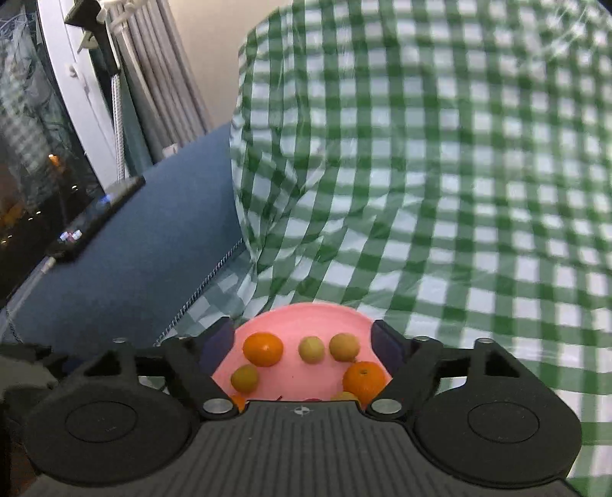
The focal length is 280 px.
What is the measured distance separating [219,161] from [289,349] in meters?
0.280

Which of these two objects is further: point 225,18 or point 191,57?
point 191,57

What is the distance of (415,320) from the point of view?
11.32 inches

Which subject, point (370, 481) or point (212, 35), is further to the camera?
point (212, 35)

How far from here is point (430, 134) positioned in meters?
0.429

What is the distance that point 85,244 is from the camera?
250mm

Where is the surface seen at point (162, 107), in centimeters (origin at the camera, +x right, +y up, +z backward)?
(-42.6, 45.1, -70.9)

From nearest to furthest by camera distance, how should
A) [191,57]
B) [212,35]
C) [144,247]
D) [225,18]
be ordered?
[144,247] < [225,18] < [212,35] < [191,57]

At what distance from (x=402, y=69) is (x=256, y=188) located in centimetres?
33.4

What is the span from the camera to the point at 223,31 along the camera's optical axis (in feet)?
2.135

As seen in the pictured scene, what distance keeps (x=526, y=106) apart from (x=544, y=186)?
14.5cm

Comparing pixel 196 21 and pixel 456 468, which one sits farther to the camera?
pixel 196 21

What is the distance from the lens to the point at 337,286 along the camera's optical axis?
0.347m

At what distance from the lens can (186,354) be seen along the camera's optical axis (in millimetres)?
80

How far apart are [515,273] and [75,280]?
0.503 m

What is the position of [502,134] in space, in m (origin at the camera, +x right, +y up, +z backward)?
(0.342, 0.209, -0.371)

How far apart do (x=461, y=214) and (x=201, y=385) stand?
1.395ft

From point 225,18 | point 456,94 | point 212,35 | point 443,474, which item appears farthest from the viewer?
point 212,35

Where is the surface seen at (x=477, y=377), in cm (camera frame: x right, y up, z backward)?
(4.7, -3.3, -6.2)

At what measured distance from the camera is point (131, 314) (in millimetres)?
261

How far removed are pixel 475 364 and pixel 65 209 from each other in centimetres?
154.6

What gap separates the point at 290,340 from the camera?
0.293m

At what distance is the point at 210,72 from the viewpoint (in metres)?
0.777
